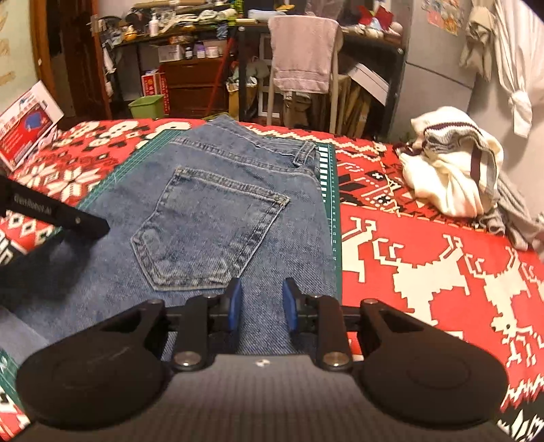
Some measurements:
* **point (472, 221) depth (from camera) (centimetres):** 24.6
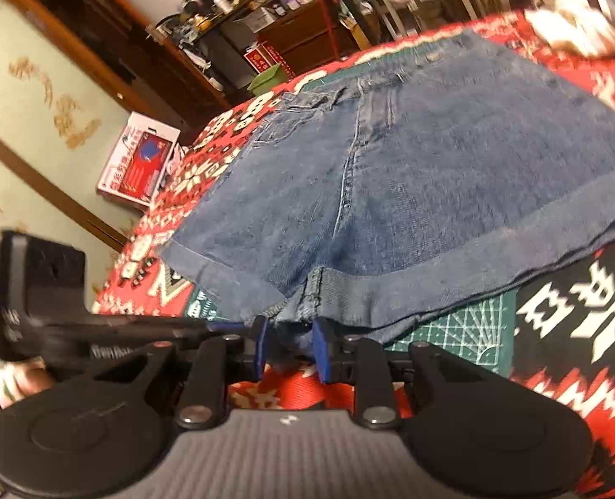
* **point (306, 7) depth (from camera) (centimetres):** 137.1
